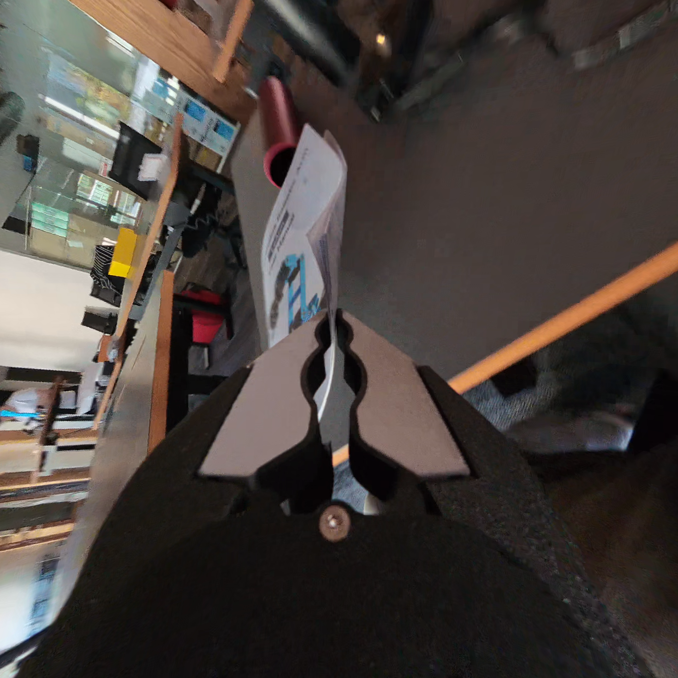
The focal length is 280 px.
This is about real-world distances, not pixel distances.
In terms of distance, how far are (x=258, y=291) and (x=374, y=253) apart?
0.234 m

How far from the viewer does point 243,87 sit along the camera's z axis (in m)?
2.066

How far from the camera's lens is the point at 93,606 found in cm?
4.5

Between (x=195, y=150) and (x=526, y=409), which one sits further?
(x=195, y=150)

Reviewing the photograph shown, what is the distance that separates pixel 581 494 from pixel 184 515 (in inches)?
11.88

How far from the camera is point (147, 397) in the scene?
26.69 inches

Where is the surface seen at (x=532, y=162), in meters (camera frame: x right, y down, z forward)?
(0.121, -0.110, 0.178)

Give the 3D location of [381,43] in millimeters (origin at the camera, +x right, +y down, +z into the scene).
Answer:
(41, -280, 269)

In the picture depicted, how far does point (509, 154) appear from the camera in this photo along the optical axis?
0.621 feet

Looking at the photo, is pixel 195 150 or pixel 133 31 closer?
pixel 133 31

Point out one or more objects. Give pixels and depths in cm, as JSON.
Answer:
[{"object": "white booklet", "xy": [304, 220], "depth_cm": 24.7}, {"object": "maroon tube", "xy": [278, 110], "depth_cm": 39.1}]

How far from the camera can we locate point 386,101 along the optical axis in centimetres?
27.0

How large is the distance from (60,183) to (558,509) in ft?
17.193

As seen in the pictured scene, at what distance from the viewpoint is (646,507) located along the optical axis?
0.664 feet

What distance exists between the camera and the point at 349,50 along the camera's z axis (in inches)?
13.79

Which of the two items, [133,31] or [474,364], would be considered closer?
[474,364]

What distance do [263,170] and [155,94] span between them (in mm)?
3985

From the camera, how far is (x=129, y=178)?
2116 millimetres
